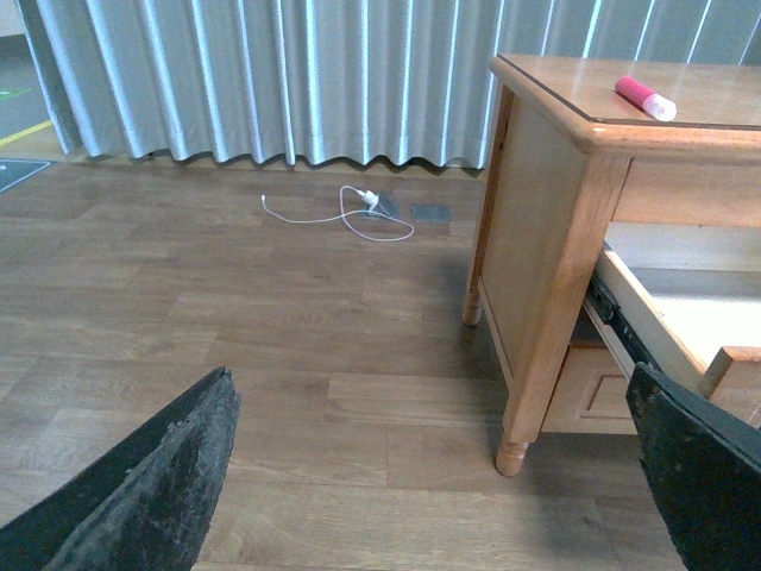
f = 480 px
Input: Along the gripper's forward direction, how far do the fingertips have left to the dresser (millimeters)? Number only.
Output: 332
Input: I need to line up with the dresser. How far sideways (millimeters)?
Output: right 203
